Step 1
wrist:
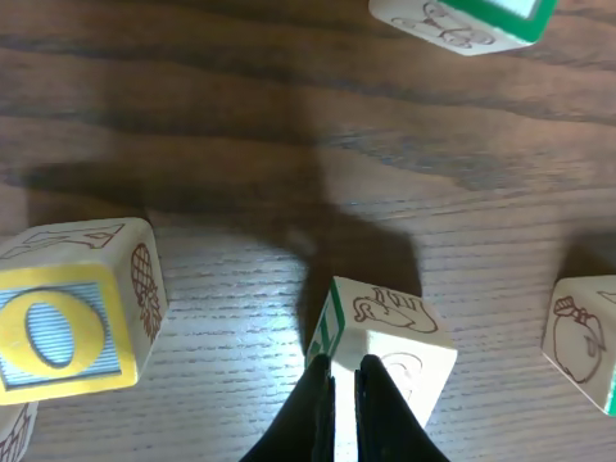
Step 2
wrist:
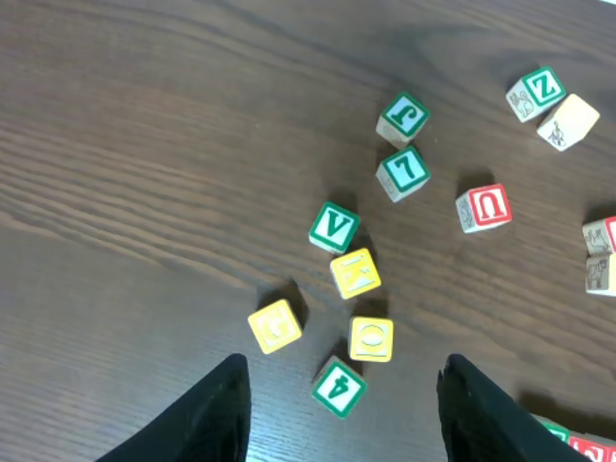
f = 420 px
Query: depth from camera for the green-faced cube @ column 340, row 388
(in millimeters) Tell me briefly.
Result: 293 millimeters or so.
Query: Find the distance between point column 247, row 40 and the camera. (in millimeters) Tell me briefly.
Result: 374 millimeters or so.
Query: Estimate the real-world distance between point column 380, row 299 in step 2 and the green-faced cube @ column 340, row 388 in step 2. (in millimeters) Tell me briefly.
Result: I'd say 77 millimeters.
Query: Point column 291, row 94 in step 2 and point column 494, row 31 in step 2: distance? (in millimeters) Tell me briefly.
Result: Looks like 199 millimeters.
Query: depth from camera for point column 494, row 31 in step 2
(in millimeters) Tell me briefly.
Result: I'd estimate 372 millimeters.
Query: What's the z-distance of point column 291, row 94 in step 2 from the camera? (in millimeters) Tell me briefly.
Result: 364 millimeters from the camera.
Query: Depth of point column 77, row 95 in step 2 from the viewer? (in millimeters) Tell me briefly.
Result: Around 367 millimeters.
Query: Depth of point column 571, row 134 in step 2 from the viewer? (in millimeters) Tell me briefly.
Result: About 326 millimeters from the camera.
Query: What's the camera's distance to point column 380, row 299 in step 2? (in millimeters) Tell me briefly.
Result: Its depth is about 333 millimeters.
